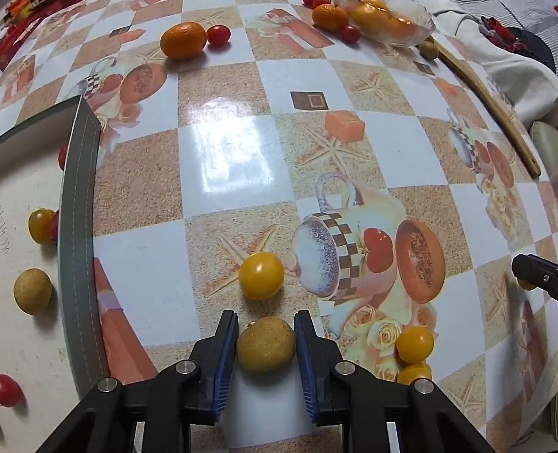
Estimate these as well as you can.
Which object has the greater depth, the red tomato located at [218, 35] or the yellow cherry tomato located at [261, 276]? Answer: The red tomato.
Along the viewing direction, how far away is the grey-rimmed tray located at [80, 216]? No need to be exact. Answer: 11 cm.
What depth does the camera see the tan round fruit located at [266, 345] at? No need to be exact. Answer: 10 cm.
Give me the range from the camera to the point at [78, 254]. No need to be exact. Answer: 11 cm.
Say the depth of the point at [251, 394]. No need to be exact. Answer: 11 cm.
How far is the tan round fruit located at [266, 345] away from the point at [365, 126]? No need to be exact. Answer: 16 cm.
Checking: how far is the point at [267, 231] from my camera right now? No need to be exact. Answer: 14 cm.
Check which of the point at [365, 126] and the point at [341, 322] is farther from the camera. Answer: The point at [365, 126].
